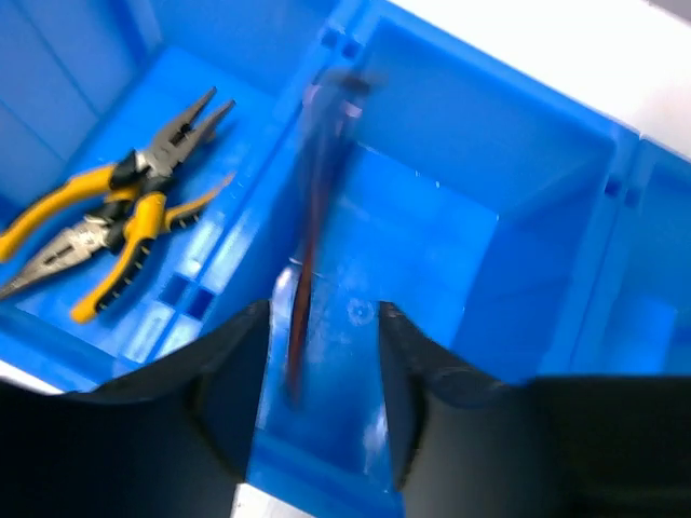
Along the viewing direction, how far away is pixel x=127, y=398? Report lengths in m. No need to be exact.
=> approximately 0.06 m
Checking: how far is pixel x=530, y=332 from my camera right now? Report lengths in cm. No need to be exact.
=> approximately 20 cm
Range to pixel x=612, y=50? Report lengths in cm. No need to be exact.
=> approximately 37 cm
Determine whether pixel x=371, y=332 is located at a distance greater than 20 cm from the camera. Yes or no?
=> yes
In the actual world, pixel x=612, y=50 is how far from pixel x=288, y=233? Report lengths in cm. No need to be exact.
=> approximately 34 cm
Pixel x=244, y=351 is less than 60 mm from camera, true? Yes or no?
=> no
